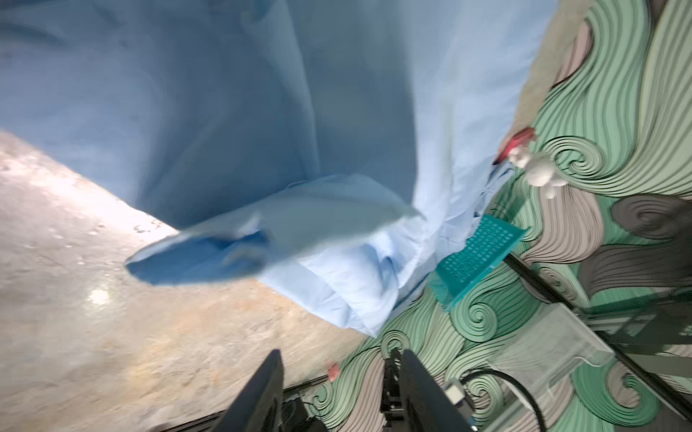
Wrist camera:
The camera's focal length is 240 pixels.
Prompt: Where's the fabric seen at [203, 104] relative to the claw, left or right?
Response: Left.

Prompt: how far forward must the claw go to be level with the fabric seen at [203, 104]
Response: Around 58 millimeters.

